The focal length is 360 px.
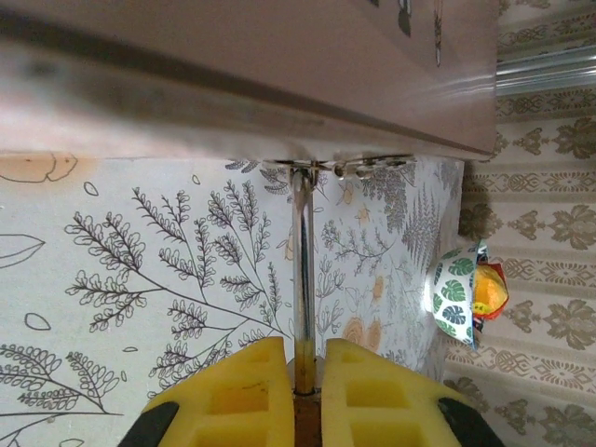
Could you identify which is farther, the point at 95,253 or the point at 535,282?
the point at 535,282

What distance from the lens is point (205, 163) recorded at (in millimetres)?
135

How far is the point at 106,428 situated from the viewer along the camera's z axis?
0.108 metres

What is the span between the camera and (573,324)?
50.8 cm

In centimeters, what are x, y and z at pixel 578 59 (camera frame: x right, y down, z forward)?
(43.2, -25.7, 56.0)

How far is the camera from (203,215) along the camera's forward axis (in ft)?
0.446

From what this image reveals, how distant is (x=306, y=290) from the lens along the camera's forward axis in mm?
83

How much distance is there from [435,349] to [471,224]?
0.242 metres

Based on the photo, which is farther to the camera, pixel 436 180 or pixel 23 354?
pixel 436 180

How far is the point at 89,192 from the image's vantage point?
0.330ft

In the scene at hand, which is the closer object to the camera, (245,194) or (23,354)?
(23,354)

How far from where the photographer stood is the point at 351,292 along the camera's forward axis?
0.248m

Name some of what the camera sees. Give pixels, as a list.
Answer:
- pink box (234, 56)

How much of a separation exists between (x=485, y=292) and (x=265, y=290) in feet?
1.071

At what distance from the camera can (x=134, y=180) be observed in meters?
0.112

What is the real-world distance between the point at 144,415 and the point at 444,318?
14.71 inches

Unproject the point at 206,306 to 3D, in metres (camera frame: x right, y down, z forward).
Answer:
(-0.036, 0.032, 0.139)

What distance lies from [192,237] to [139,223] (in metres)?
0.022
